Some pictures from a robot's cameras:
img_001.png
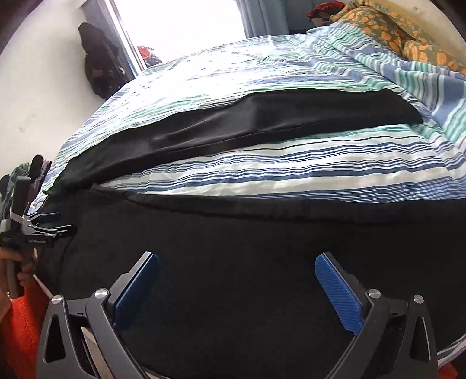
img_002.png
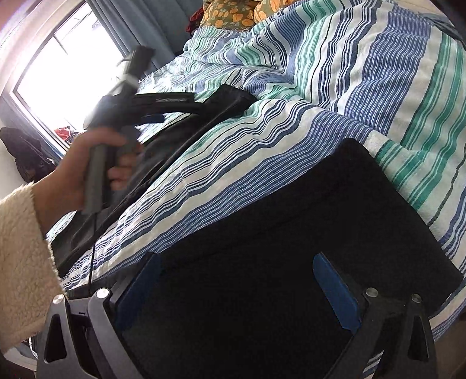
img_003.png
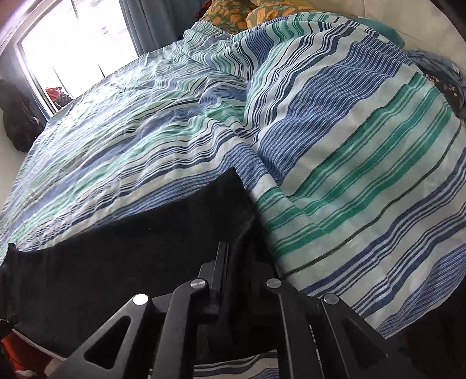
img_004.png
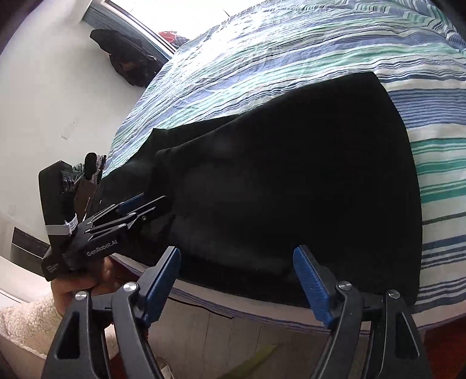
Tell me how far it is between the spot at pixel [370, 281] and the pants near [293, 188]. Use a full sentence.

The estimated distance from the pants near [293, 188] to the spot at pixel [370, 281] is 3.4 in.

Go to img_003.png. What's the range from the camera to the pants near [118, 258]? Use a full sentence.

The camera sees the pants near [118, 258] at a depth of 5.6 in.

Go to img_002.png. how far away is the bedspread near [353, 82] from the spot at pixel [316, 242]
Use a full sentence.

Measured in 3D, the distance from the spot at pixel [316, 242] to the bedspread near [353, 82] is 6.6 in.

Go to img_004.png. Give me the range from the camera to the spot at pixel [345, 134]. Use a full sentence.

The distance between the lens and the spot at pixel [345, 134] is 4.2 in.

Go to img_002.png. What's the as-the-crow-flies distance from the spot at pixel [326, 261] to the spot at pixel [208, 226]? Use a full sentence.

The spot at pixel [208, 226] lies at a distance from the spot at pixel [326, 261] of about 3.9 in.

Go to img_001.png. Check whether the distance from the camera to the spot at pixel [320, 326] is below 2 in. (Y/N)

N.

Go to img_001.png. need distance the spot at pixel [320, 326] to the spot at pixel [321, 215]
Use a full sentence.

A string stretched from the spot at pixel [320, 326] to the spot at pixel [321, 215] would measure 3.5 in.

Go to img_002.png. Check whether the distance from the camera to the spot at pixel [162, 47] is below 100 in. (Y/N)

Y.

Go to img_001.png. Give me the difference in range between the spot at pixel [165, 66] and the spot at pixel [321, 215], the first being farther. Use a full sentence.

From the camera, the spot at pixel [165, 66] is more distant than the spot at pixel [321, 215] by 44.1 in.

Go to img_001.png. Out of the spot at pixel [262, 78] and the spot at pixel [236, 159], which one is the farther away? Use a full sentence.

Between the spot at pixel [262, 78] and the spot at pixel [236, 159], the object deeper in the scene is the spot at pixel [262, 78].

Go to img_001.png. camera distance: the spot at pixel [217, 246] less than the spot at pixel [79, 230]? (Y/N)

Y.

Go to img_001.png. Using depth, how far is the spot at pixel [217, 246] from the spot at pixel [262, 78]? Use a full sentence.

The Euclidean distance from the spot at pixel [217, 246] to the spot at pixel [262, 78] measures 18.9 in.

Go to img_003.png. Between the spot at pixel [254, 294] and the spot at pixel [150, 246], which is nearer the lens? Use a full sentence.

In the comparison between the spot at pixel [150, 246] and the spot at pixel [254, 294], the closer to the camera is the spot at pixel [254, 294].

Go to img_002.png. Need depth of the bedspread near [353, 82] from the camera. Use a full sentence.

The distance from the camera to the bedspread near [353, 82] is 5.5 in.

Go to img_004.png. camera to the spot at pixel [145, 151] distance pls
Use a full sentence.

Looking through the camera, the spot at pixel [145, 151] is about 13.0 in away.

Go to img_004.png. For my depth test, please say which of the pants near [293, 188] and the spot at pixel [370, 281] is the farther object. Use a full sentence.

Of the pants near [293, 188] and the spot at pixel [370, 281], the one with the larger depth is the pants near [293, 188].

